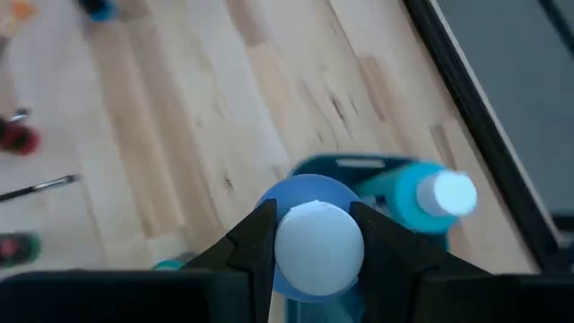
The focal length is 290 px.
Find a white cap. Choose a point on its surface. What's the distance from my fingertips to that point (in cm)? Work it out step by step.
Where the fingertips would meet: at (315, 212), depth ~ 10.9 cm
White cap: at (447, 196), depth ~ 17.3 cm
Ahead = object depth - fingertip depth = 17.3 - 10.9 = 6.4 cm
Right of the fingertips ~ 8.5 cm
Down from the fingertips ~ 0.2 cm
Distance = sqrt(ahead**2 + right**2 + down**2) = sqrt(6.4**2 + 8.5**2 + 0.2**2) = 10.6 cm
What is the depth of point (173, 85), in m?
0.34
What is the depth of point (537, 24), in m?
1.29
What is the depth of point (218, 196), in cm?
32.5
